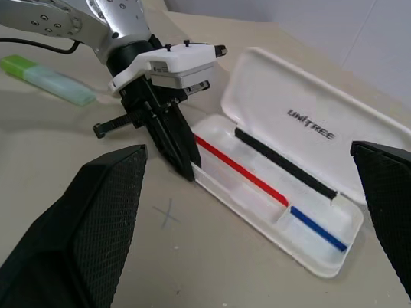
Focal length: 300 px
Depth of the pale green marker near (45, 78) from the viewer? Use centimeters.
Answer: 33.8 cm
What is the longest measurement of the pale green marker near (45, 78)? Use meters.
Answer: 0.108 m
